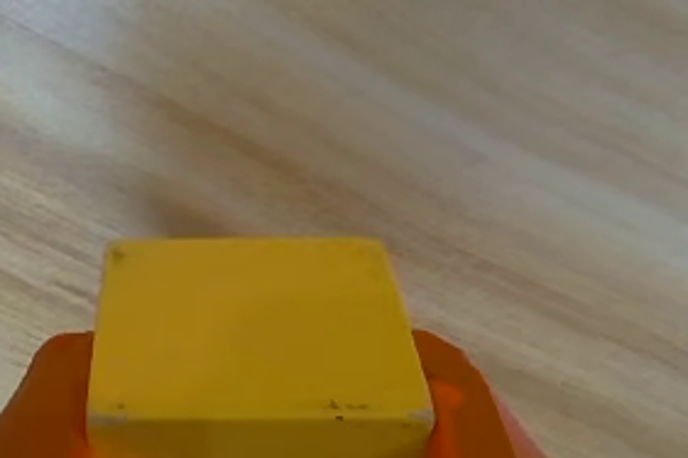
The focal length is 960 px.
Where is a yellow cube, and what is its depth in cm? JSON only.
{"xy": [258, 407], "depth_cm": 11.9}
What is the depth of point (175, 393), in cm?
12.1
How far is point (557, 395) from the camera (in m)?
0.20
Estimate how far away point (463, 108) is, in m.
0.17
